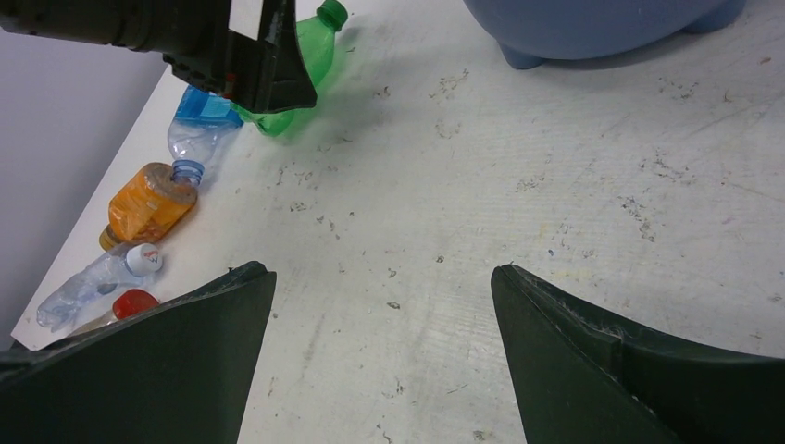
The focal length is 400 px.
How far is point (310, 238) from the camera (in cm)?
34.6
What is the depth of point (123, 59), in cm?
68.7
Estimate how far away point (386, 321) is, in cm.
27.4
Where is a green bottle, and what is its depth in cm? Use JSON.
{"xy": [317, 30], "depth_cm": 40.7}
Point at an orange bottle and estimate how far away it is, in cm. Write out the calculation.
Pixel: (154, 201)
Opposite edges: (120, 190), (165, 234)
Apparent size = √((165 - 120)² + (234 - 190)²) = 63 px
Physical size ≈ 6.5 cm
Depth = focal length · physical size / apparent size = 400 · 6.5 / 63 = 41.3 cm
